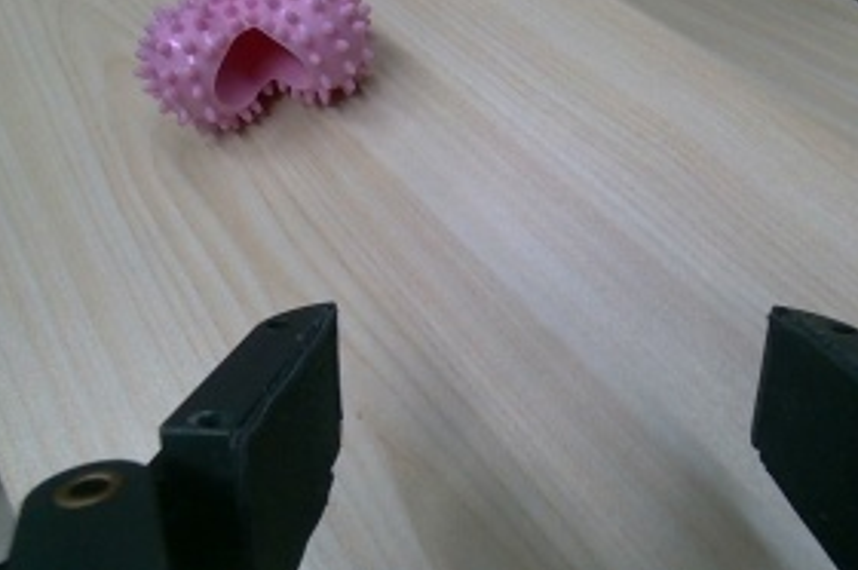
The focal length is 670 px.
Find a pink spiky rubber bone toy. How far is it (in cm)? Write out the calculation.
Pixel: (265, 32)
Endpoints: (148, 30), (369, 30)
Size in pixels = 369 − 148 = 221 px
Actual size ≈ 5.2 cm
Distance from the camera = focal length × actual size ÷ size in pixels = 670 × 5.2 ÷ 221 = 15.8 cm
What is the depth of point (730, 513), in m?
0.12
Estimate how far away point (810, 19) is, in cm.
17.0
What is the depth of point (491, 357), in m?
0.14
